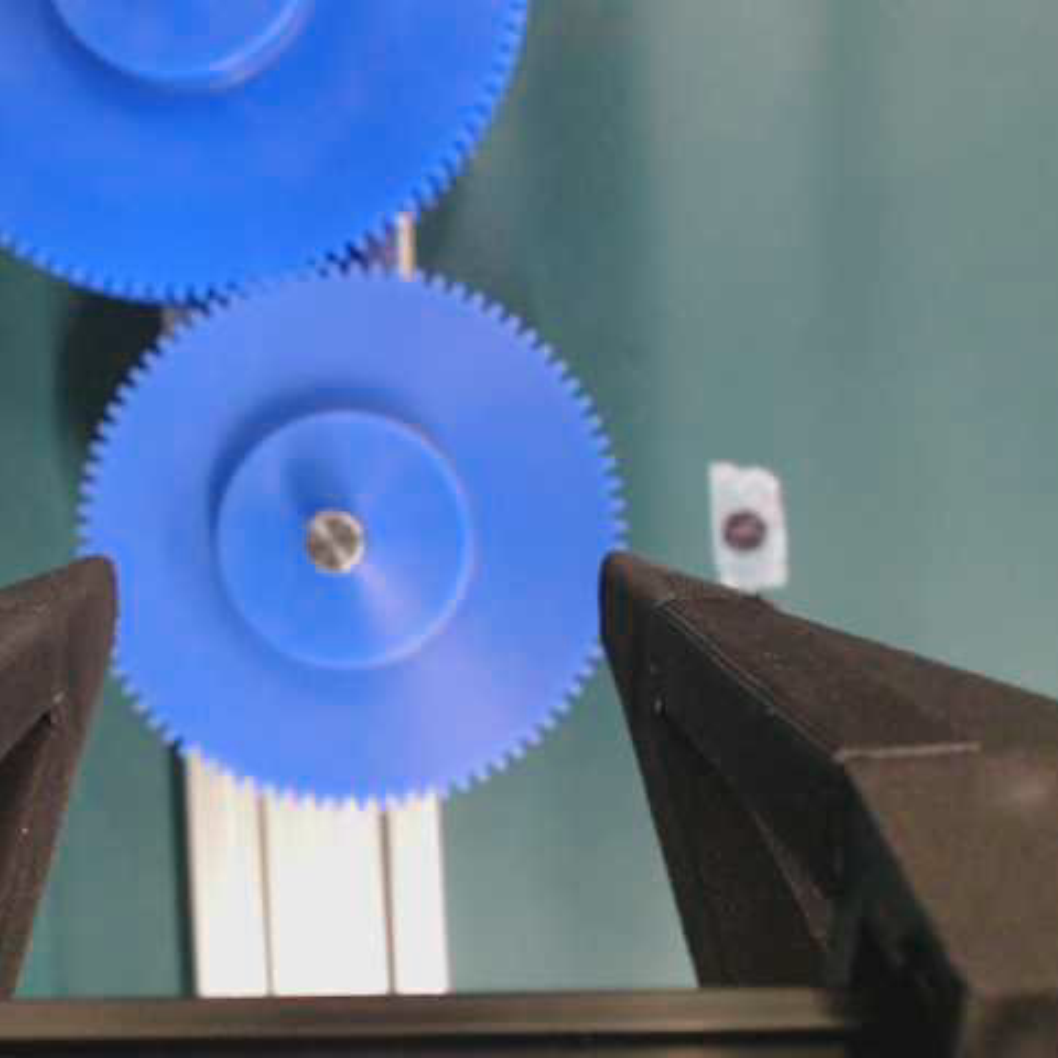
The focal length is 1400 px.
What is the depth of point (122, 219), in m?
0.319
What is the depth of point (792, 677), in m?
0.112
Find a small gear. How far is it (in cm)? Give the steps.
Location: (355, 497)
Opposite edges: (286, 285), (430, 792)
Size in the image = √((430 - 286)² + (792 - 285)²) = 527 px
Real size ≈ 11.8 cm
Distance = focal length × real size / size in the image = 1400 × 11.8 / 527 = 31.3 cm
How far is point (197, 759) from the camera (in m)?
0.351
